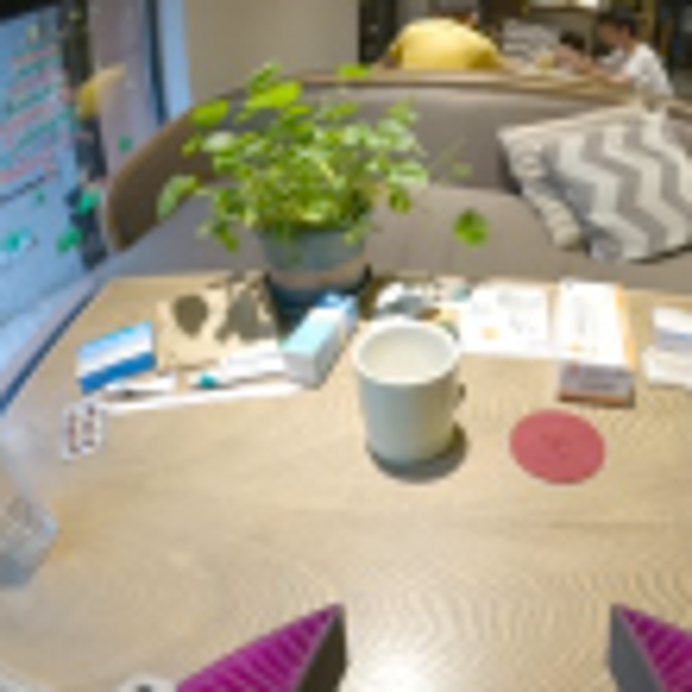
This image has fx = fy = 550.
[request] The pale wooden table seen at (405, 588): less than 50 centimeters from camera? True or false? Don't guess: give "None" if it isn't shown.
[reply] True
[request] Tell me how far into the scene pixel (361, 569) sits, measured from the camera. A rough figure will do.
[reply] 39 centimeters
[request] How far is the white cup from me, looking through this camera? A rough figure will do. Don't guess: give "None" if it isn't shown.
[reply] 41 centimeters
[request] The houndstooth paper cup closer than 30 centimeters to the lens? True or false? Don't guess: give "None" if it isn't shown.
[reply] None
